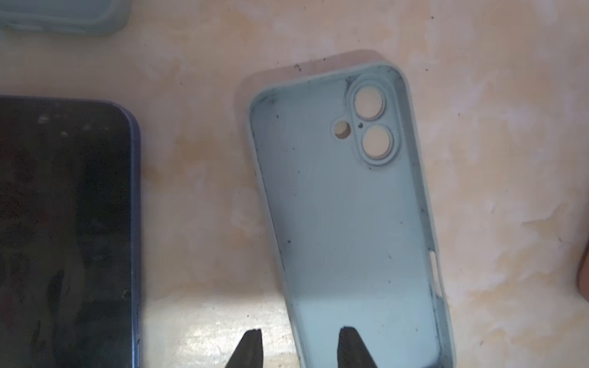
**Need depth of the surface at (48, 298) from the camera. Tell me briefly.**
0.115 m, roughly.

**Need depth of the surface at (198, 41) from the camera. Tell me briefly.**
0.124 m, roughly.

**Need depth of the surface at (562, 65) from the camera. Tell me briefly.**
0.147 m, roughly.

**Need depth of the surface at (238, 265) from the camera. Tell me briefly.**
0.130 m, roughly.

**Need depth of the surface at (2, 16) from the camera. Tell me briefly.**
0.112 m, roughly.

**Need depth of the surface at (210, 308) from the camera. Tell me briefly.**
0.130 m, roughly.

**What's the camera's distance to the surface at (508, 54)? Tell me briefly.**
Maybe 0.143 m.

